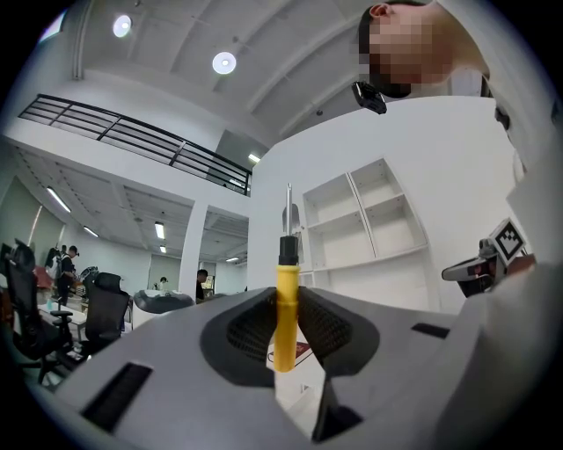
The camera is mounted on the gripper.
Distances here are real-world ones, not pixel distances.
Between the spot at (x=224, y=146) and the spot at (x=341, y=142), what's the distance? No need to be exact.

12 feet

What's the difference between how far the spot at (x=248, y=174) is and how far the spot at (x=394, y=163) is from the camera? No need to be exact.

7 feet

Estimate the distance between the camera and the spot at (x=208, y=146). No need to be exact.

8 feet

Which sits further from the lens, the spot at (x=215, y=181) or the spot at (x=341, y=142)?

the spot at (x=215, y=181)

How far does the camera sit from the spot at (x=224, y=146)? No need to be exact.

11 feet

